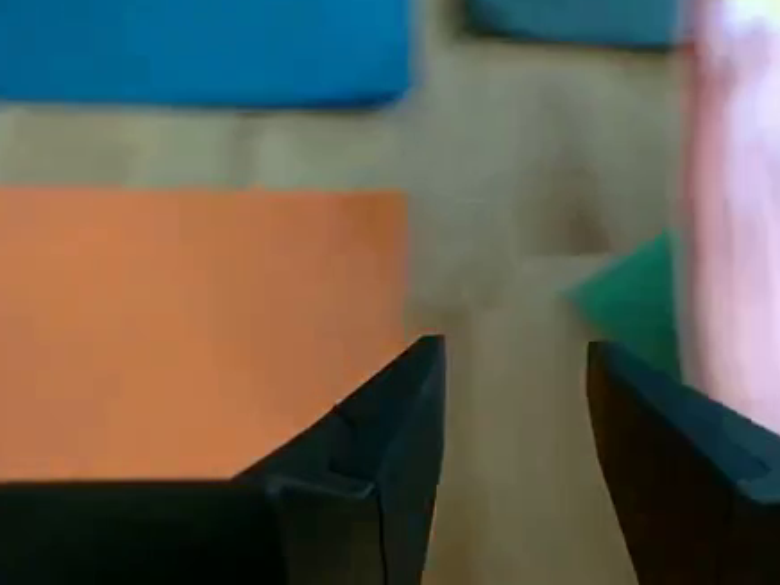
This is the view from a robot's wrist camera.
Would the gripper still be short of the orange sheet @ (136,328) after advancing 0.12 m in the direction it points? No.
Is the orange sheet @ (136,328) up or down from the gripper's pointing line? Down.
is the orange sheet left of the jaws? Yes.
